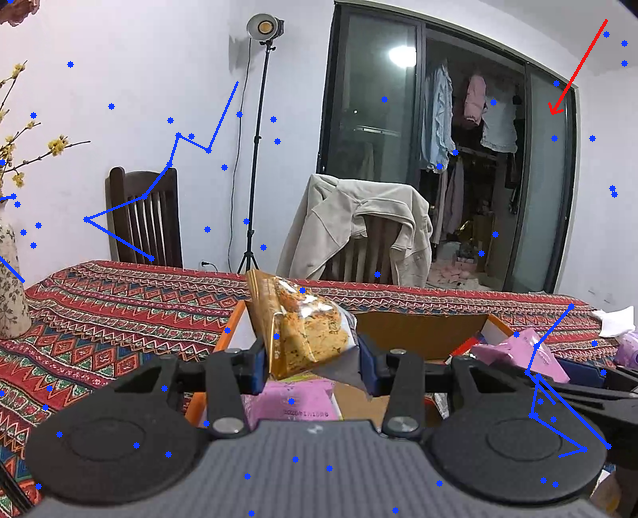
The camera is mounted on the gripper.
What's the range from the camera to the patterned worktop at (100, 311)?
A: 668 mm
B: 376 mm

B: 376 mm

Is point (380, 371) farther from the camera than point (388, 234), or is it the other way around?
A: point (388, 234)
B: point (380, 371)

A: point (388, 234)

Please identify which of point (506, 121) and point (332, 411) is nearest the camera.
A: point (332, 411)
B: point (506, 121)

A: point (332, 411)

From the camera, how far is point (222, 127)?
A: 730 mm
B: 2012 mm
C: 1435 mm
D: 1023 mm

C: 1435 mm

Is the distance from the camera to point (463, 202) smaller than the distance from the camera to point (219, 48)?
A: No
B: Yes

A: No

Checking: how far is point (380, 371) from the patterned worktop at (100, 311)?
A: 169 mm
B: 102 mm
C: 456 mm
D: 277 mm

C: 456 mm

